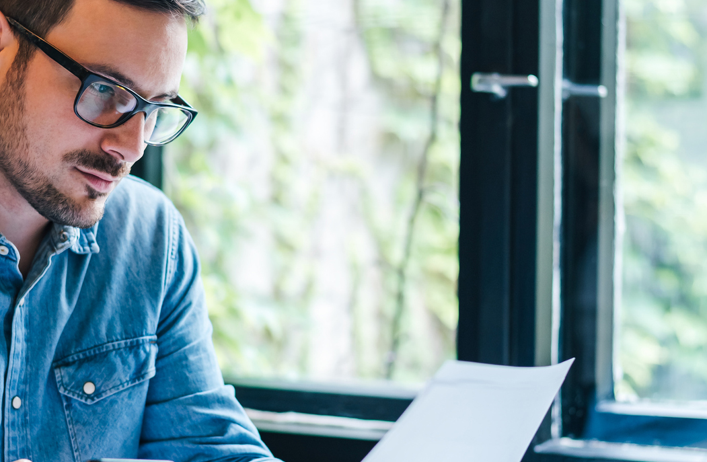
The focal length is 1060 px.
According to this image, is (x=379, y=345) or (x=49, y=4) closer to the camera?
(x=49, y=4)

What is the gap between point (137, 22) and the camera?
1257mm

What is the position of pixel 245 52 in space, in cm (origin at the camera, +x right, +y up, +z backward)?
(-21, 34, -201)

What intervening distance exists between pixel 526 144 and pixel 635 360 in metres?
0.39

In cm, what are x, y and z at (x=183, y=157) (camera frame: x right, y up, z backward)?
(-33, 15, -206)

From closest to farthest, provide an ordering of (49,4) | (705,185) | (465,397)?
(465,397), (49,4), (705,185)

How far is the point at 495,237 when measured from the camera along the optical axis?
1.70 meters

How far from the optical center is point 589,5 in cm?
173

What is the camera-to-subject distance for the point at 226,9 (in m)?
2.03

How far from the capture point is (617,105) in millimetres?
1738

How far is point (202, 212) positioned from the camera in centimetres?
205

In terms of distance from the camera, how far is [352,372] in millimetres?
1915

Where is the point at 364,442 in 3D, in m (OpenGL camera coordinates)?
(0.02, -0.35, -1.76)

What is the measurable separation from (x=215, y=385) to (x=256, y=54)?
79 centimetres

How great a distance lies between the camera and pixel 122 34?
125 centimetres

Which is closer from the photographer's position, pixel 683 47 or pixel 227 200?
pixel 683 47

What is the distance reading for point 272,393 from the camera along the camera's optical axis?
1.93m

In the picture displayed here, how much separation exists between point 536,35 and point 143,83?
0.68m

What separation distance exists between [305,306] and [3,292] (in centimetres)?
78

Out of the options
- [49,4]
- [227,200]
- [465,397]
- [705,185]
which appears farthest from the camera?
[227,200]

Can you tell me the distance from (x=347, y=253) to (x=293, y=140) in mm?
239

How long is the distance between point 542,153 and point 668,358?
38 centimetres
